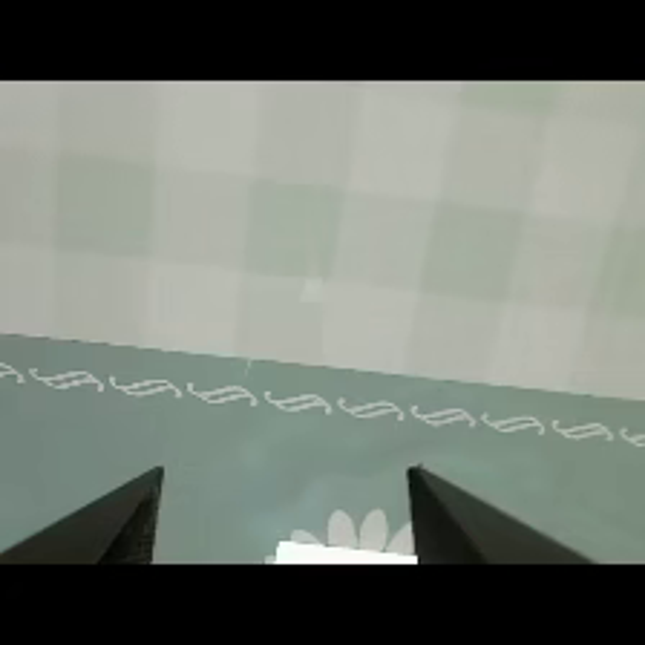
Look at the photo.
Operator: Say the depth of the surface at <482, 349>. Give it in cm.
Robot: roughly 31.5 cm
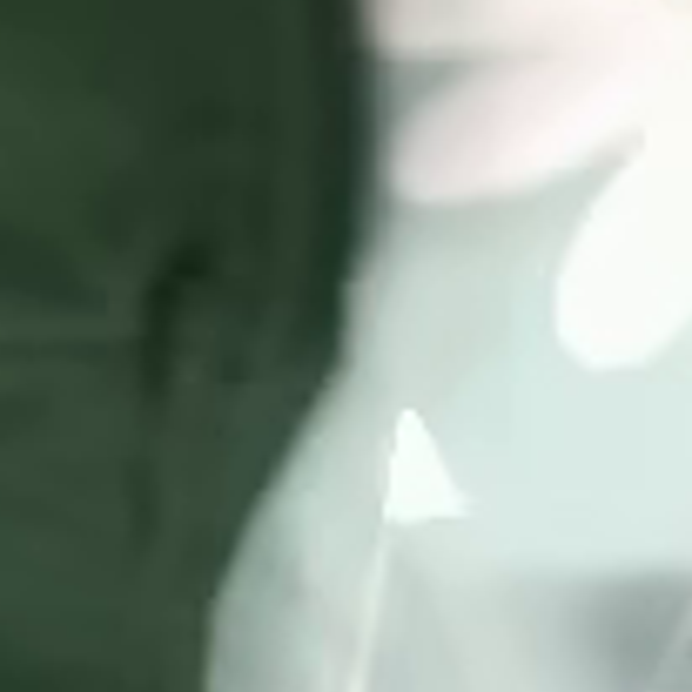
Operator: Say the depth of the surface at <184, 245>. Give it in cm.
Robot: roughly 20.5 cm
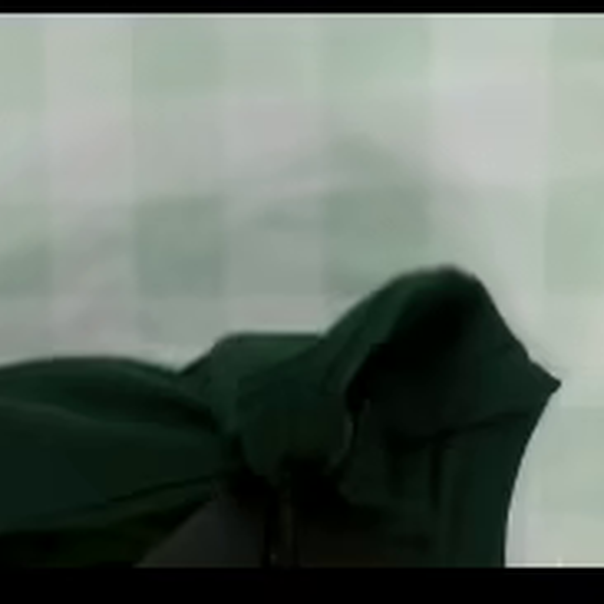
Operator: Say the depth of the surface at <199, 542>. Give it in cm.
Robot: roughly 13.9 cm
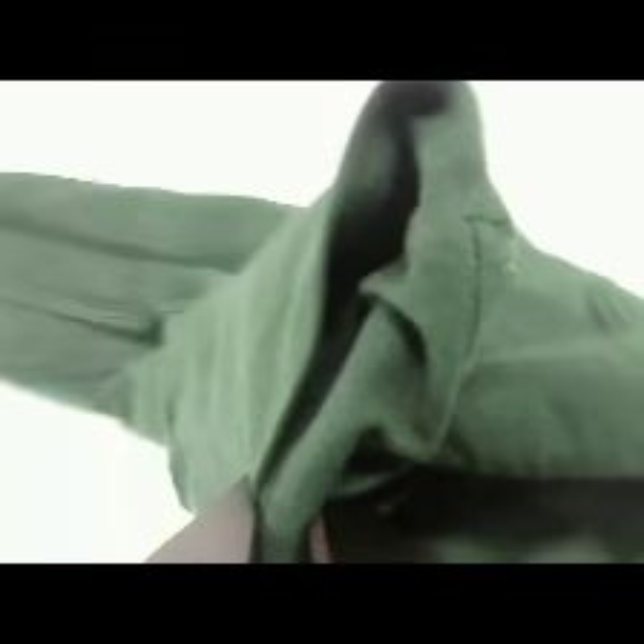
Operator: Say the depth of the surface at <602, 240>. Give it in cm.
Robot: roughly 27.3 cm
